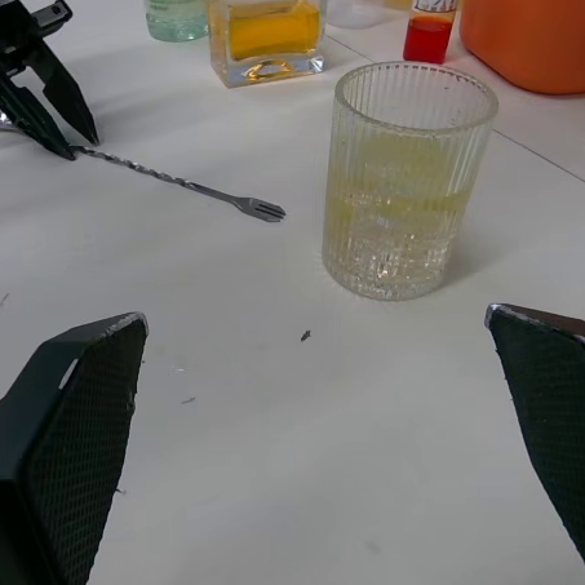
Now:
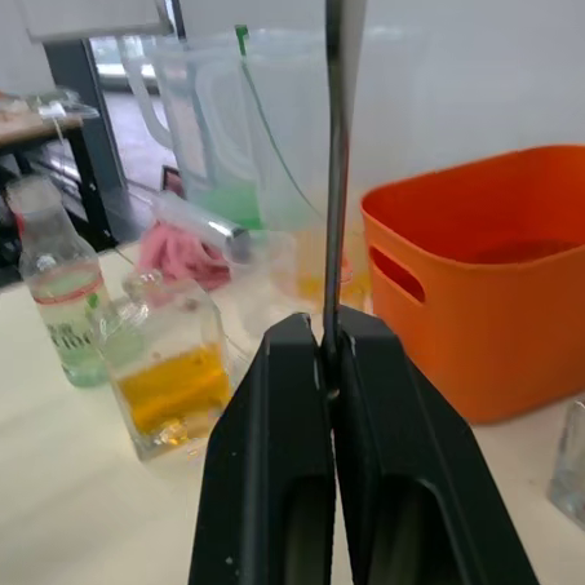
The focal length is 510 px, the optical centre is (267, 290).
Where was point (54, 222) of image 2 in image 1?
out of view
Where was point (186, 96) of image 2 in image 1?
out of view
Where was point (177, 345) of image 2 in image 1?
out of view
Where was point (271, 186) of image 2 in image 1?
out of view
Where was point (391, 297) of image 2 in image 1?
out of view
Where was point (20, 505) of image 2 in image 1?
[118, 101]
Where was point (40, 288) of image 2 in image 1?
out of view
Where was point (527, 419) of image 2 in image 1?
out of view
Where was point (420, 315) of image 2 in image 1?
out of view
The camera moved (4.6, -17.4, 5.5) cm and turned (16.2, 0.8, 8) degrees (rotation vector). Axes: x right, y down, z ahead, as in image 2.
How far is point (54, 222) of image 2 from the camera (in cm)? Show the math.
In image 1: out of view, so can't triangulate
Depth by eye ≈ 42.7 cm
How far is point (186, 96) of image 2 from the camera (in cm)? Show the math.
In image 1: out of view, so can't triangulate
Depth by eye ≈ 60.1 cm
